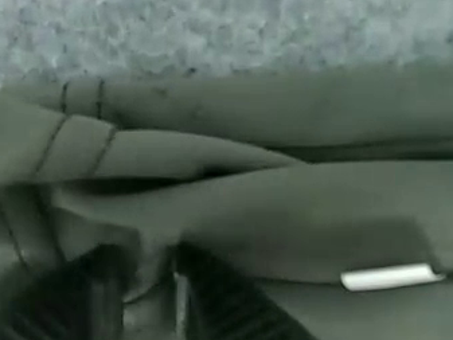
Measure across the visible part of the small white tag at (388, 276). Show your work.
True size ≈ 1.8 cm
Edge pixels: (342, 282), (434, 272)
Apparent size = √((434 − 342)² + (282 − 272)²) = 93 px
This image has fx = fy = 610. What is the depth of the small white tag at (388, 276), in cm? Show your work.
Depth = focal length × true size / apparent size = 610 × 1.8 / 93 = 11.8 cm
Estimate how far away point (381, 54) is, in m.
0.120
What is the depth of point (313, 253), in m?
0.125
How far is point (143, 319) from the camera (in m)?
0.134
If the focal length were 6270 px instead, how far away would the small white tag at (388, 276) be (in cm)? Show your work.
Depth = focal length × true size / apparent size = 6270 × 1.8 / 93 = 121.4 cm
